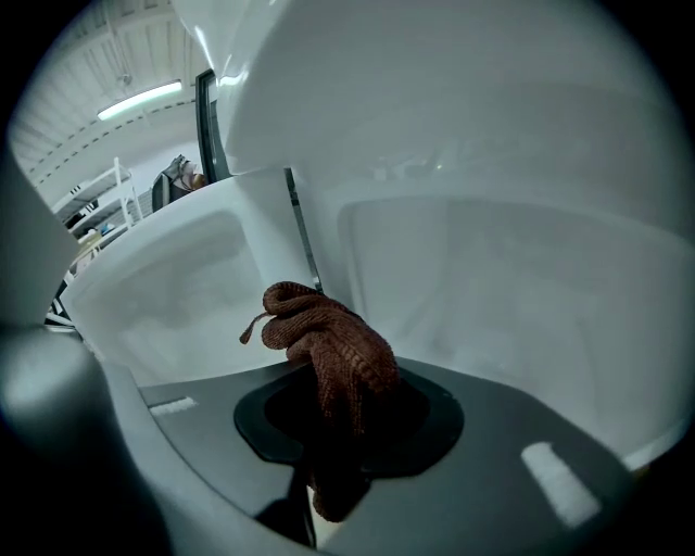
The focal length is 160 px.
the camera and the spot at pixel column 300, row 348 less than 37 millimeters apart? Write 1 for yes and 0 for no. 0
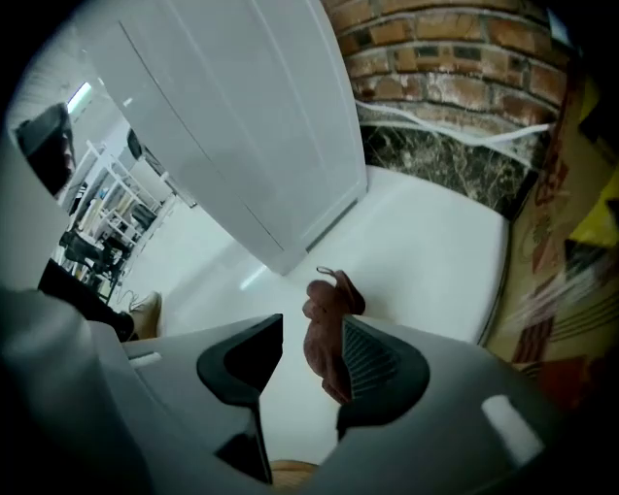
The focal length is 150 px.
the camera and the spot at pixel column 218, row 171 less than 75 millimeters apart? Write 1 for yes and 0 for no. 0
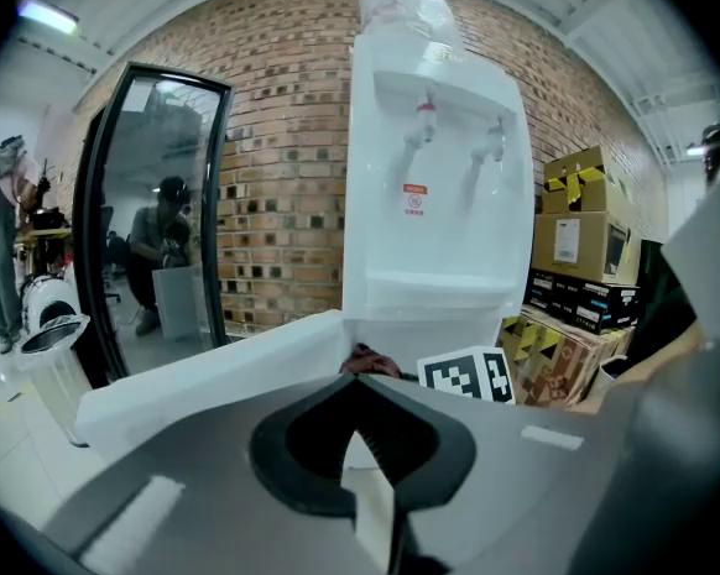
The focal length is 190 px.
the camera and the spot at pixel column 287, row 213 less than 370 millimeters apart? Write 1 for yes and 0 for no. 0
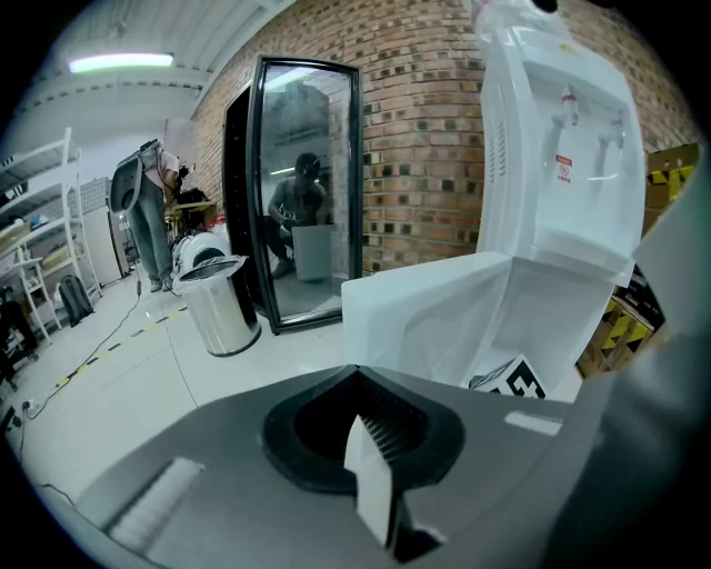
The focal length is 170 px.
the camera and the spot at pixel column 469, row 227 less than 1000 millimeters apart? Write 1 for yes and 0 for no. 1
